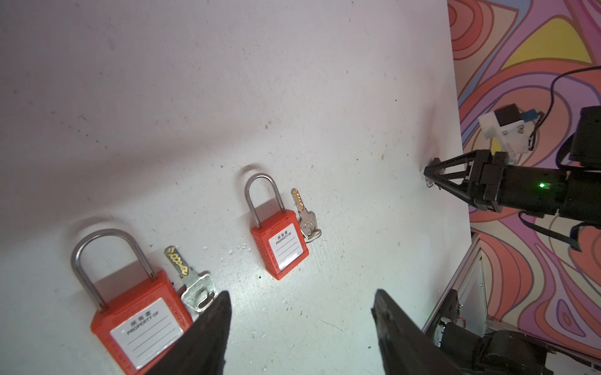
Q1. Estimate the camera's range to point (254, 134). In cm, please. Reply in plain English.
A1. The camera is separated from point (254, 134) by 18.8 cm.

Q2. For this image, determine the depth of point (408, 216). In cm, please. Reply in plain English.
A2. The photo places point (408, 216) at a depth of 35.3 cm.

Q3. Depth check: is point (131, 174) in front of point (230, 217) from the camera's point of view?
A3. Yes.

Q4. What depth does the camera see point (224, 74) at? In cm, please. Reply in plain English.
A4. Point (224, 74) lies at roughly 17.1 cm from the camera.

